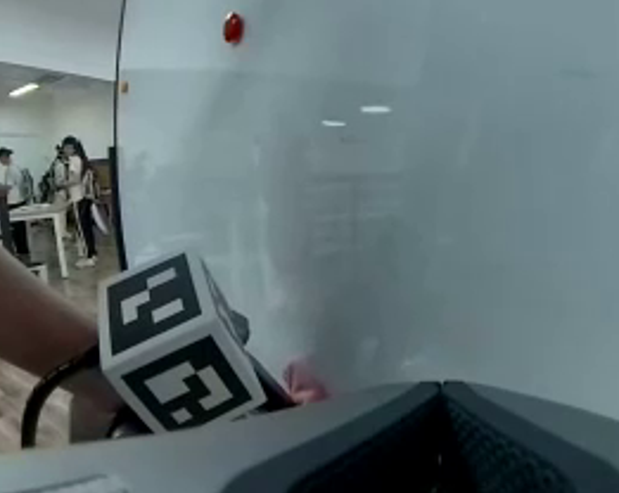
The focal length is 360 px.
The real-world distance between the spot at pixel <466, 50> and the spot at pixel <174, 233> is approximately 20.1 inches.
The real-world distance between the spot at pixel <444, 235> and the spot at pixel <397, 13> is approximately 5.6 inches.
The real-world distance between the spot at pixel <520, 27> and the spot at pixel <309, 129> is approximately 6.8 inches.
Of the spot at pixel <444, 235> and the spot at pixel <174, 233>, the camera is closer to the spot at pixel <444, 235>.
